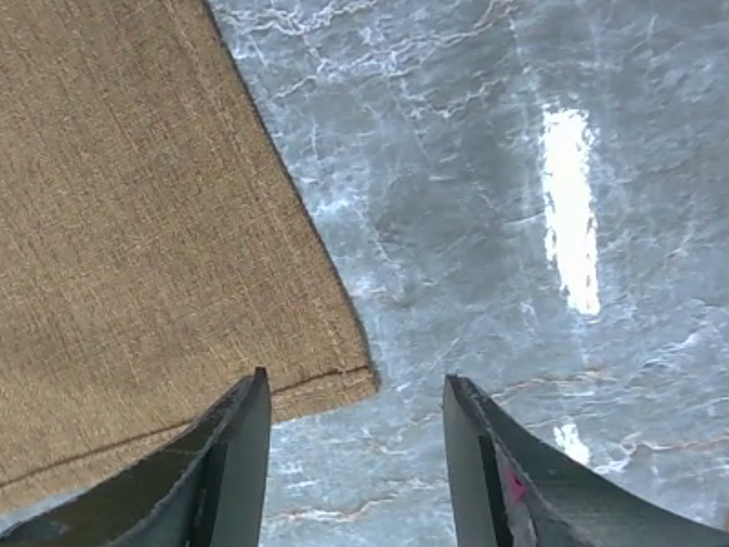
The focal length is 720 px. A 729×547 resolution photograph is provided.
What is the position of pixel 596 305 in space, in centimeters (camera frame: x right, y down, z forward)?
(6.4, 0.9, 19.7)

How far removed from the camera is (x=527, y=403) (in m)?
0.21

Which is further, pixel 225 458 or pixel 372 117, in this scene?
pixel 372 117

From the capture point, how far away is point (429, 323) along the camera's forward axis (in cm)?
20.4

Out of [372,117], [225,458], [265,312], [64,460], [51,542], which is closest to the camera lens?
[51,542]

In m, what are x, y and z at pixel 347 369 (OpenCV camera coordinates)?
(-0.005, 0.029, 0.212)

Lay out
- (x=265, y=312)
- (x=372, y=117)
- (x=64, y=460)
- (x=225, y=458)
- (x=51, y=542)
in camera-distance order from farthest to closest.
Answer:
(x=64, y=460), (x=265, y=312), (x=372, y=117), (x=225, y=458), (x=51, y=542)

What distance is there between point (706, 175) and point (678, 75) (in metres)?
0.03

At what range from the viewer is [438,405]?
21.2cm

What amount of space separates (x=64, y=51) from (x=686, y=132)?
164 mm

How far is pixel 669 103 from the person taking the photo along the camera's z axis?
0.18m

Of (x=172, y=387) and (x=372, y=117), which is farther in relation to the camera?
(x=172, y=387)

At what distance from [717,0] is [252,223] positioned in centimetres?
13.0

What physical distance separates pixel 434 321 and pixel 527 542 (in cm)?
13.2

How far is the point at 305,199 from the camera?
0.20 metres

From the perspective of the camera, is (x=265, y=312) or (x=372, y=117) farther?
(x=265, y=312)

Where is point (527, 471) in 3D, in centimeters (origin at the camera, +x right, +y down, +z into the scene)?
(2.1, 2.6, 9.2)

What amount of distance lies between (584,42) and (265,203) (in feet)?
0.30

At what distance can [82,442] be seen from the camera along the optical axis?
0.766ft

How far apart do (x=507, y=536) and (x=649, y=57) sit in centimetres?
13.6

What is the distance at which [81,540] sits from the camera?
0.07 metres

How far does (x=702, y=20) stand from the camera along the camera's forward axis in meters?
0.17

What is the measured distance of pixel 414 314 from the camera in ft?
0.67
